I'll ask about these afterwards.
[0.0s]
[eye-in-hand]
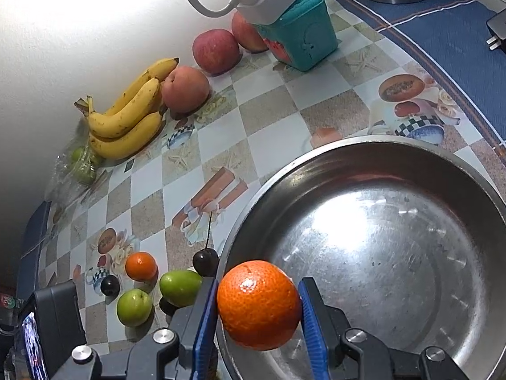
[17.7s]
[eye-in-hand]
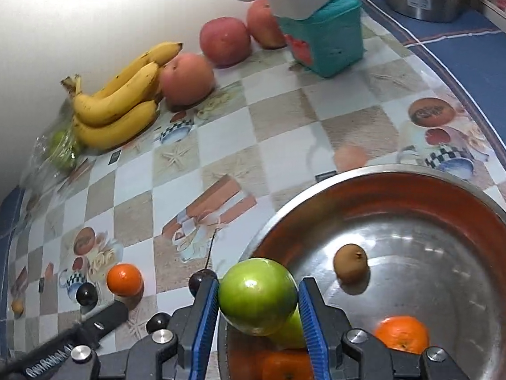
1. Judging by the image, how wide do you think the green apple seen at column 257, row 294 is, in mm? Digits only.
33
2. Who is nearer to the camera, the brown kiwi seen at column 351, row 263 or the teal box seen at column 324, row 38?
brown kiwi
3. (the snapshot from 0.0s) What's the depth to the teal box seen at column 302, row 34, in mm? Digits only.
261
